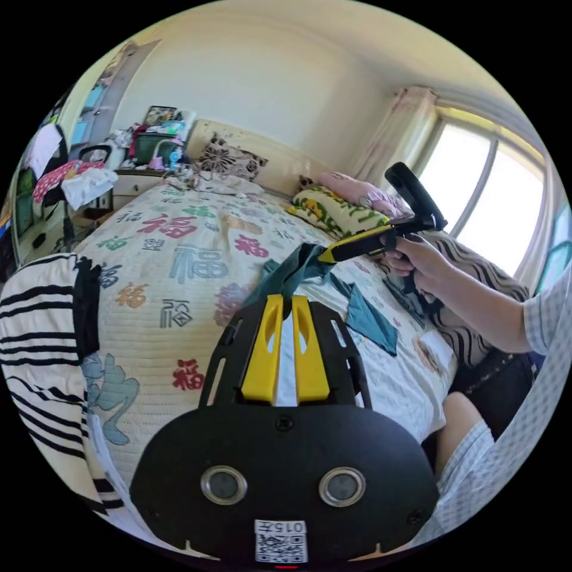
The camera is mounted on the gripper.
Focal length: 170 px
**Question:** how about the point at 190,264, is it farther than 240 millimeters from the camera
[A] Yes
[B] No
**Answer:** A

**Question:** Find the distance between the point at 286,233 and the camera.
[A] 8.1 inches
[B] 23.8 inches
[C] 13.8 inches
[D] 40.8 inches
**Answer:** D

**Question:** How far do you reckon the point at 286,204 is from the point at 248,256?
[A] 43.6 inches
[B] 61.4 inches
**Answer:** B

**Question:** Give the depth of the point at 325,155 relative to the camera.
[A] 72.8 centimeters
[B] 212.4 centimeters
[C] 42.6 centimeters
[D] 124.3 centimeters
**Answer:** B

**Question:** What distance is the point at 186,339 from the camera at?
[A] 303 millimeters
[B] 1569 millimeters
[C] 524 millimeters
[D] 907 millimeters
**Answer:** A

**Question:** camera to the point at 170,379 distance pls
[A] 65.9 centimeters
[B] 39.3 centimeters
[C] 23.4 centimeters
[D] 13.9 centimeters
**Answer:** C

